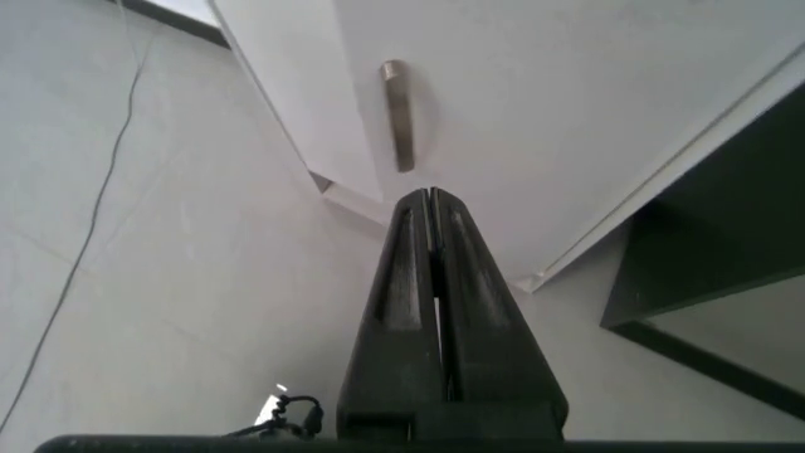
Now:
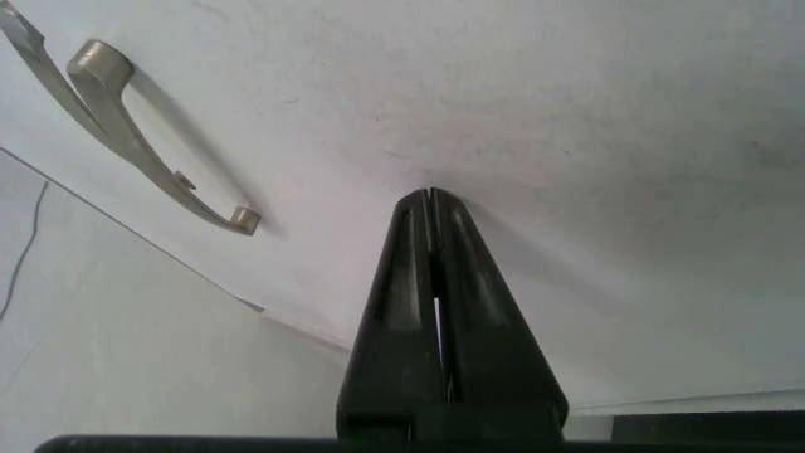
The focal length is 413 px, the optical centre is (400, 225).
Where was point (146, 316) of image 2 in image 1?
[228, 187]
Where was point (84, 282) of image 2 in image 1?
[175, 157]
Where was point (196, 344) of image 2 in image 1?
[270, 212]
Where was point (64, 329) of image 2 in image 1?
[160, 192]
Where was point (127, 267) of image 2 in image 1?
[211, 147]
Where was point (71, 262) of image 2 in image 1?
[163, 140]
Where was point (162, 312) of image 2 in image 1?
[241, 186]
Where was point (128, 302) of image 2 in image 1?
[213, 176]
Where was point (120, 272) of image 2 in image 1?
[205, 151]
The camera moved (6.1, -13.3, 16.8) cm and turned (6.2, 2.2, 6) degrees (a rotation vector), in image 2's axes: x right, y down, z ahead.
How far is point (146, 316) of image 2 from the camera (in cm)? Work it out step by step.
Same point in image 1: (228, 187)
Lens distortion: small
Without the rotation = (228, 187) rotated by (-6.2, -2.2, -6) degrees = (209, 251)
Disparity in y = 251 - 316 = -65 px
Pixels from centre = 251 - 225 = 26 px
Depth = (focal length × move down - pixels from centre × move ahead) / disparity = (413 × (-13.3) - 26 × 16.8) / (-65) = (-5492.9 - 436.8) / (-65) = -5929.7 / (-65) = 91.2 cm
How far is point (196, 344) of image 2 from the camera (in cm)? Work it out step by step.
Same point in image 1: (270, 212)
Lens distortion: small
Without the rotation = (270, 212) rotated by (-6.2, -2.2, -6) degrees = (253, 272)
Disparity in y = 272 - 344 = -72 px
Pixels from centre = 272 - 225 = 47 px
Depth = (focal length × move down - pixels from centre × move ahead) / disparity = (413 × (-13.3) - 47 × 16.8) / (-72) = (-5492.9 - 789.6) / (-72) = -6282.5 / (-72) = 87.3 cm
